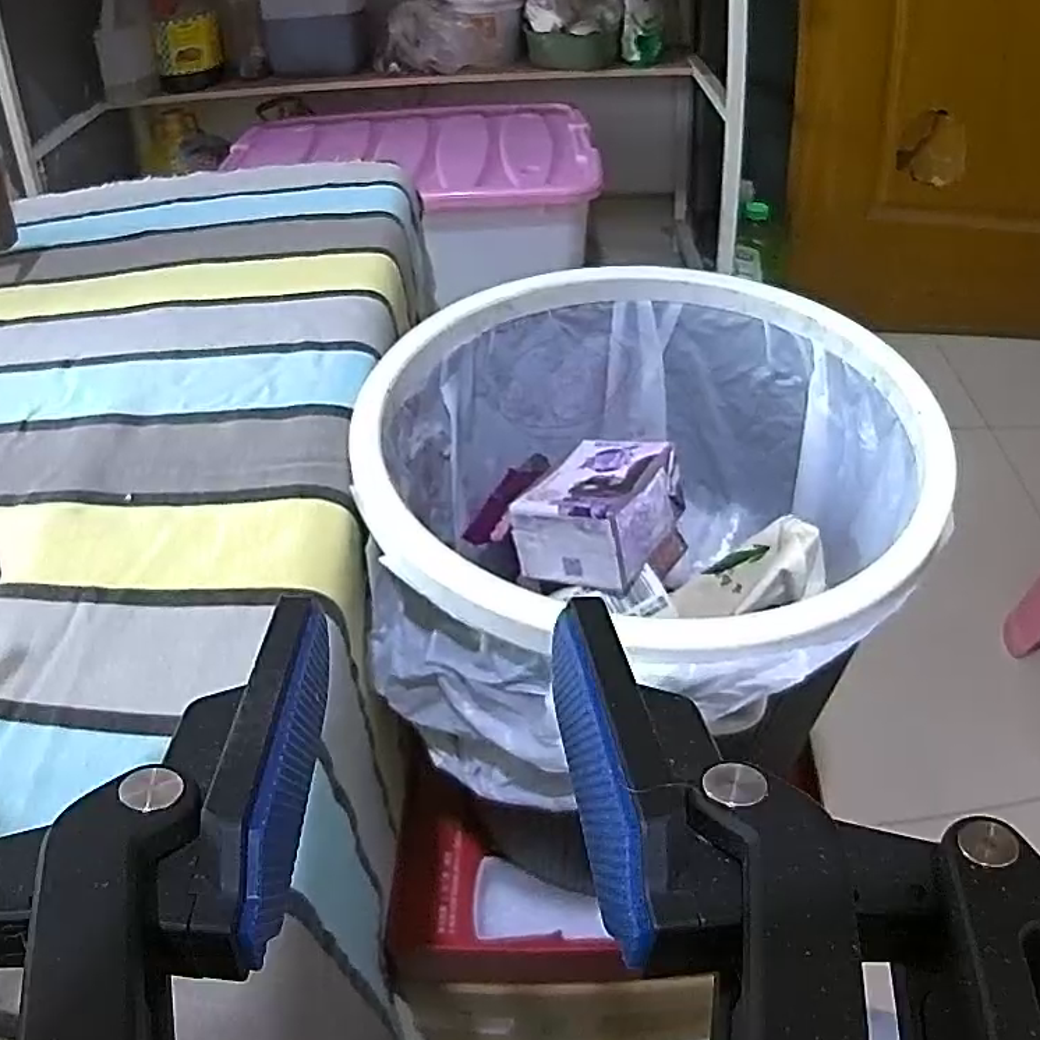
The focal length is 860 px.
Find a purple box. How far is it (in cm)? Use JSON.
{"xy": [600, 523], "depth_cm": 34.4}
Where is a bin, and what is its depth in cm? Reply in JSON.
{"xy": [924, 477], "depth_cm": 28.6}
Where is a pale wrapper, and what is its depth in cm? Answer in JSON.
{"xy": [764, 568], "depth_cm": 34.8}
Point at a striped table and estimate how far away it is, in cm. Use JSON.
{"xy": [103, 367], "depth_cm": 40.8}
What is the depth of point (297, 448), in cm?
34.3
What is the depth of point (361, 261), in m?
0.48
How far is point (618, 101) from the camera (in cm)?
142.1
